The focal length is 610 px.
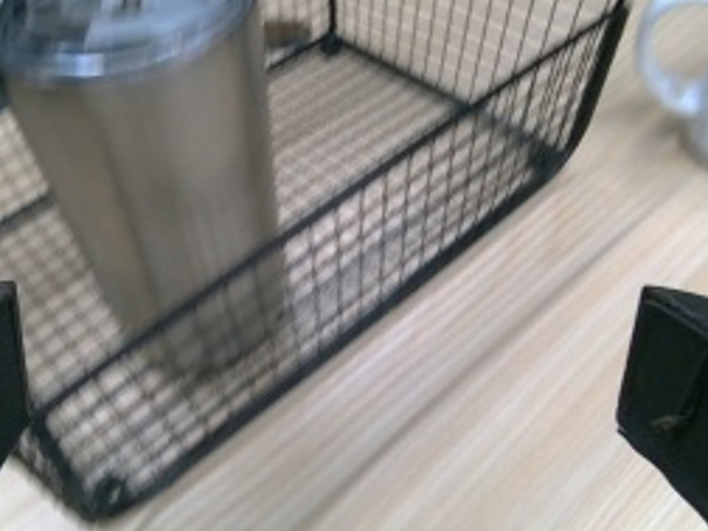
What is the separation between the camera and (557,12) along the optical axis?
0.487m

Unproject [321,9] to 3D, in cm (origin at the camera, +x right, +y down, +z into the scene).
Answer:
(-2.8, -21.0, 50.3)

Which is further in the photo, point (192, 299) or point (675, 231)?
point (675, 231)

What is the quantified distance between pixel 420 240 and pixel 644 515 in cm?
16.1

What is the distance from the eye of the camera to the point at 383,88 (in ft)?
1.408

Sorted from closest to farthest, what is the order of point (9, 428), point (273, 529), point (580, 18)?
1. point (9, 428)
2. point (273, 529)
3. point (580, 18)

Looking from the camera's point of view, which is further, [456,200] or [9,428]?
[456,200]

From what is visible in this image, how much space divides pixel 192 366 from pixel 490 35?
0.340 metres

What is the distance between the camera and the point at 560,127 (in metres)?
0.388

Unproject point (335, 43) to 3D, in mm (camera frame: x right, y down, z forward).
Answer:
(-15, -165, 457)

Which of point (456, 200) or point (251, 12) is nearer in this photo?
point (251, 12)

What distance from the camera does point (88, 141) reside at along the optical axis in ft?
0.559

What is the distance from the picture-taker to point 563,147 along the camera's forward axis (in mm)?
377

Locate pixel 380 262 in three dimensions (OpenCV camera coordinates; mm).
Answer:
(13, -1, 330)

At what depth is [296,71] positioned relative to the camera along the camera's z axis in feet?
1.458

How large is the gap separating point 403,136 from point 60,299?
0.757 feet

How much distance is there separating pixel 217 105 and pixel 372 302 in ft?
0.524

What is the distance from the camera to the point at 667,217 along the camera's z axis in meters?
0.356

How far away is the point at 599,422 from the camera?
279 millimetres

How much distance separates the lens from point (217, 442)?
265 millimetres

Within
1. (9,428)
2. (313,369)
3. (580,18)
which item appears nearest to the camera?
(9,428)

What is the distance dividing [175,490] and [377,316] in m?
0.127

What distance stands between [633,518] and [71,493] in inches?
8.74
